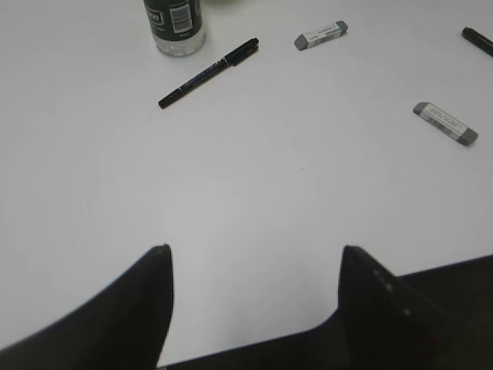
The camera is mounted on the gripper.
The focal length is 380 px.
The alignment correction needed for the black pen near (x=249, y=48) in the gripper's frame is 0.003 m to the left and 0.047 m up.
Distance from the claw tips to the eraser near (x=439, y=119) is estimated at 0.347 m.
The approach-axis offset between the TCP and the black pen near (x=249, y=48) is 0.362 m.
